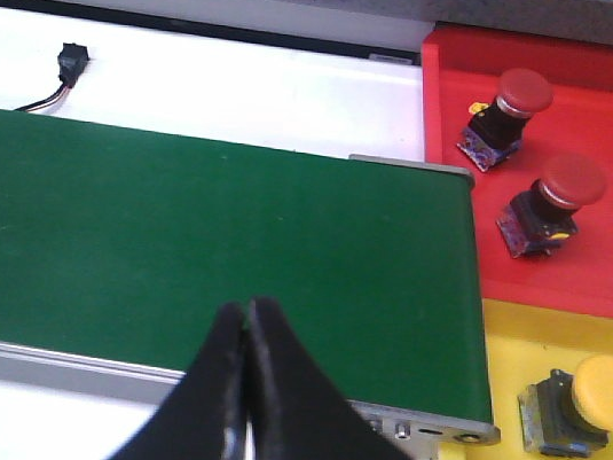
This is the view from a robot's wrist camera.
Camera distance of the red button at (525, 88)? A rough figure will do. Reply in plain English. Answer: Roughly 39 cm from the viewpoint.
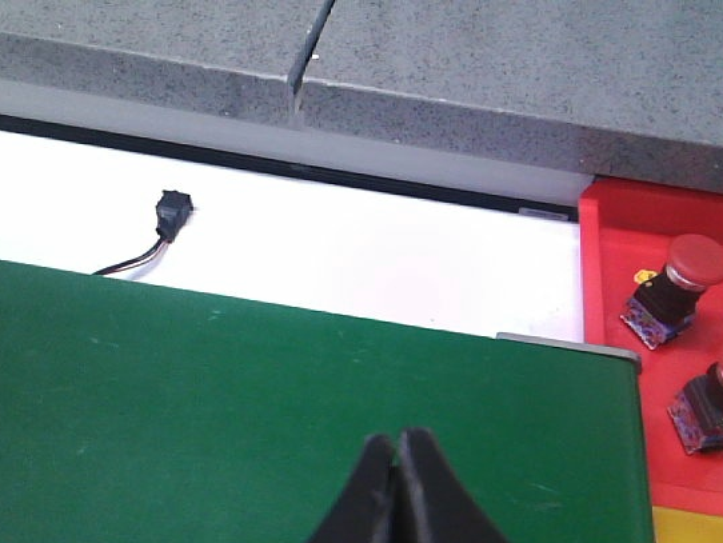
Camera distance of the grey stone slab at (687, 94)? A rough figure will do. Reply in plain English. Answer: Roughly 47 cm from the viewpoint.
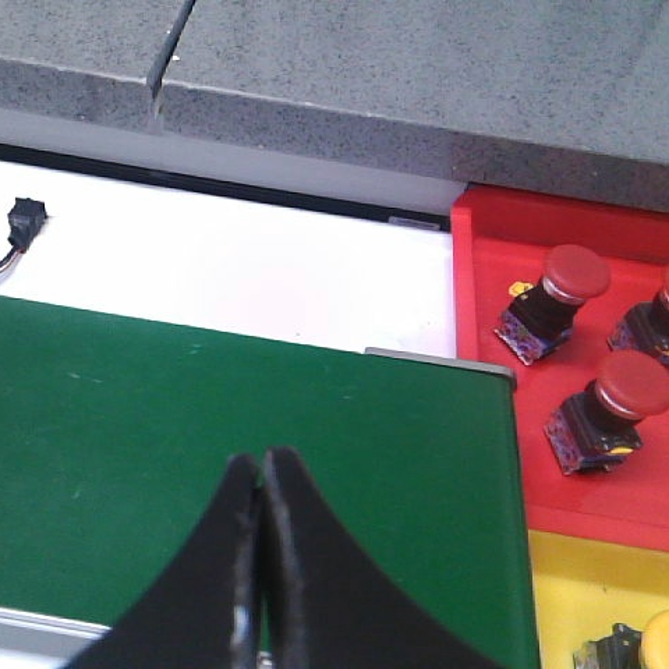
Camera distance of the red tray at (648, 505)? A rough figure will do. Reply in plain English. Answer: Roughly 39 cm from the viewpoint.
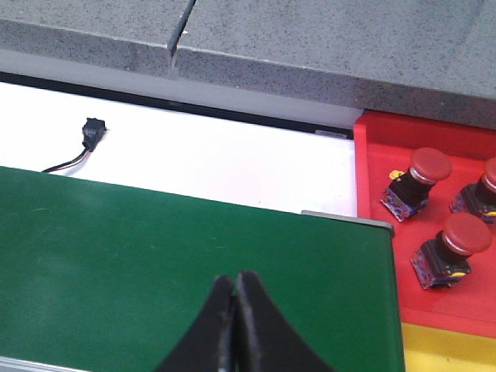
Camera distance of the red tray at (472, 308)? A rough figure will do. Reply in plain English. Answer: Roughly 38 cm from the viewpoint.
